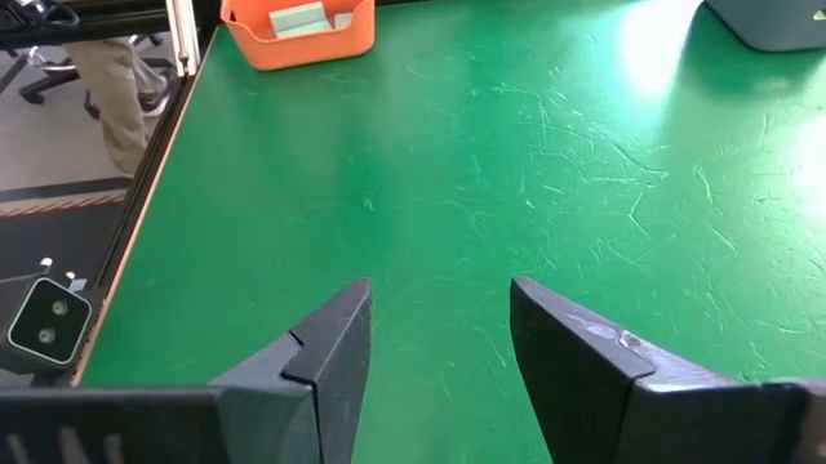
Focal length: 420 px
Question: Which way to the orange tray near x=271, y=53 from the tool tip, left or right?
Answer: left

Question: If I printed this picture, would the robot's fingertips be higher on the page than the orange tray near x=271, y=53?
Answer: no

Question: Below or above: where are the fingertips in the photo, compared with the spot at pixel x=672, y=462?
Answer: above

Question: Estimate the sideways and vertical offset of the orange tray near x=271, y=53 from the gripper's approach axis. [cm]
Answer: left 14.9, then up 7.3

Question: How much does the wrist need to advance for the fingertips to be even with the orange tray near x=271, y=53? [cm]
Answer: 36.0

